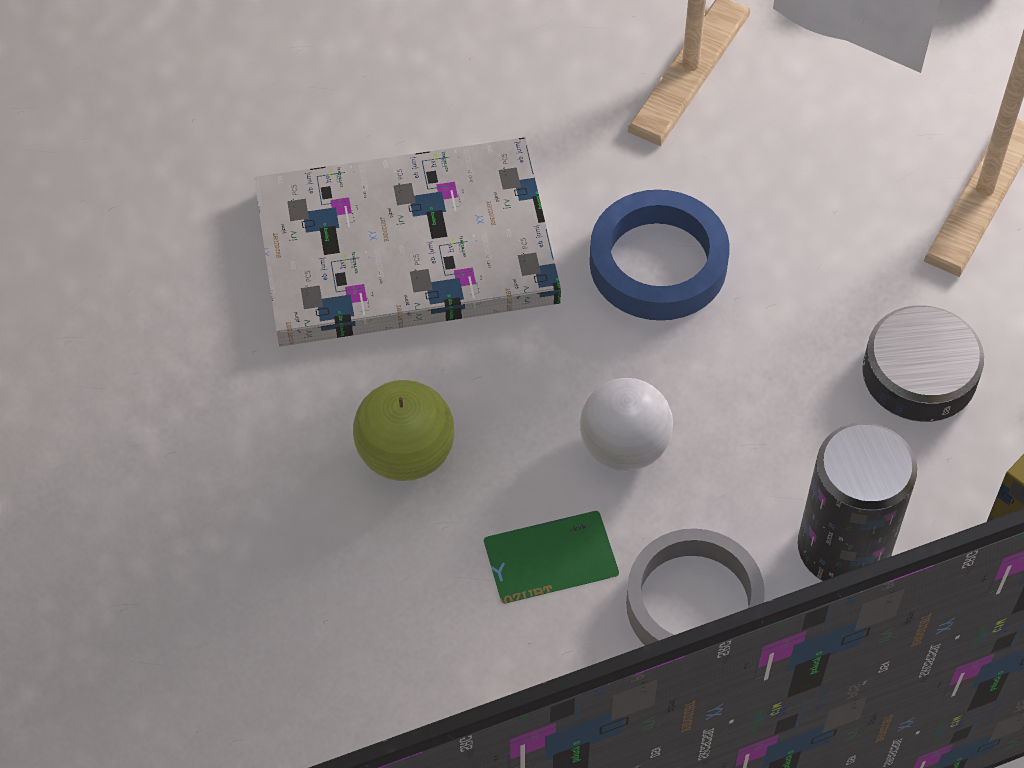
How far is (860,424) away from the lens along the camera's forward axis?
1.37 meters

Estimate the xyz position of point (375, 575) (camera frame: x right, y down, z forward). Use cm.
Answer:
(-9.6, 13.5, 144.9)

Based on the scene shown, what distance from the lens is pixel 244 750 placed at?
1381mm

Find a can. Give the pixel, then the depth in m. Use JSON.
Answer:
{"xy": [923, 363], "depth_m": 1.498}

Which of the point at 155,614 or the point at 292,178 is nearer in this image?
the point at 155,614

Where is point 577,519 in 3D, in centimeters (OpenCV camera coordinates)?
(4.7, 9.7, 147.1)

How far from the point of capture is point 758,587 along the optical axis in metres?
1.42

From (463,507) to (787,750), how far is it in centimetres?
42.7

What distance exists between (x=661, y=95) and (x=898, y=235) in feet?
0.73

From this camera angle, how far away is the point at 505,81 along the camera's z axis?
1.69 m

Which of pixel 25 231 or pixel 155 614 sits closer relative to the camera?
pixel 155 614

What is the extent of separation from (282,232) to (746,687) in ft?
2.29

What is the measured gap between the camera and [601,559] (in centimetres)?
145.4

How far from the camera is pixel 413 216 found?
5.216 ft

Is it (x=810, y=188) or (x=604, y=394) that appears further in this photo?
(x=810, y=188)

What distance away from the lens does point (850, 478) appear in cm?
134.8

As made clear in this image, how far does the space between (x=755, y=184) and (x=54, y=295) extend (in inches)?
21.76

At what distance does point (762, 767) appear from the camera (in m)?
1.11
